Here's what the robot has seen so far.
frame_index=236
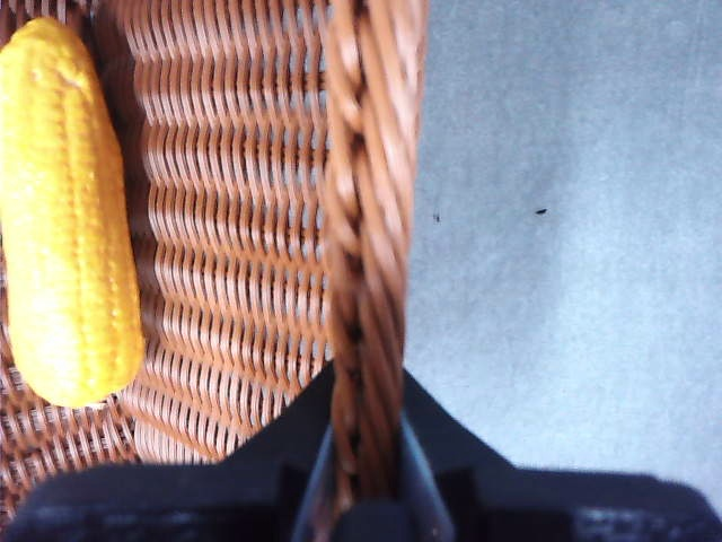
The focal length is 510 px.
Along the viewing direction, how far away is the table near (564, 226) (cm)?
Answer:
It's about 26.2 cm away.
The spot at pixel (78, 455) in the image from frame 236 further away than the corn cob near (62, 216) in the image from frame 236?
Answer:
yes
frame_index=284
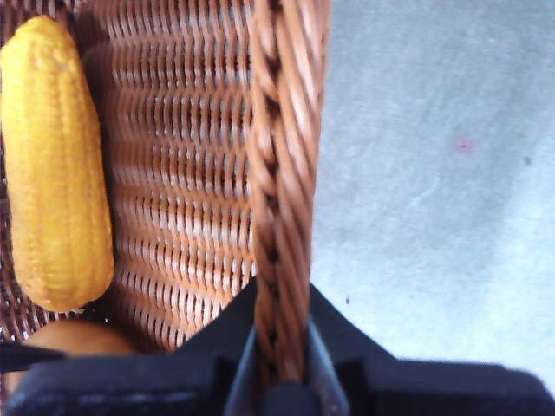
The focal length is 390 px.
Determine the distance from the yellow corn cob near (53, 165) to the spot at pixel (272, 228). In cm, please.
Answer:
Best guess: 14.1 cm.
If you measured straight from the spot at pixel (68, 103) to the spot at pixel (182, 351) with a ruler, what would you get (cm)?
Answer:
About 15.3 cm apart.
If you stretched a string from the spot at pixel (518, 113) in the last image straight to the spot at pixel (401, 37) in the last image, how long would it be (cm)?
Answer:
My estimate is 8.5 cm.
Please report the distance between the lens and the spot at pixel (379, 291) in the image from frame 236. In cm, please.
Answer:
Roughly 8.9 cm.
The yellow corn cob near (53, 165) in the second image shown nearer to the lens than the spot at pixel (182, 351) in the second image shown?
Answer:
no
